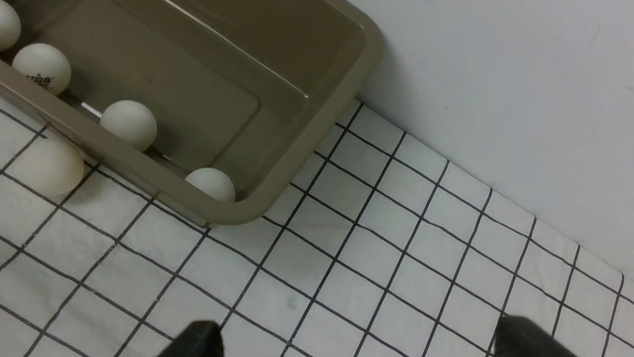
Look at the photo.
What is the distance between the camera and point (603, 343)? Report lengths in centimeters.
55.7 cm

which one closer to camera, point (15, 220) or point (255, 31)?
Point (15, 220)

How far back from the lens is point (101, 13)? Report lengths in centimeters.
55.9 cm

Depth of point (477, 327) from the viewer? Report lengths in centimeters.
52.8 cm

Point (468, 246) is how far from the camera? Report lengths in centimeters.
56.5 cm

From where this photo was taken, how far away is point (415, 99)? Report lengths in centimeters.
57.5 cm

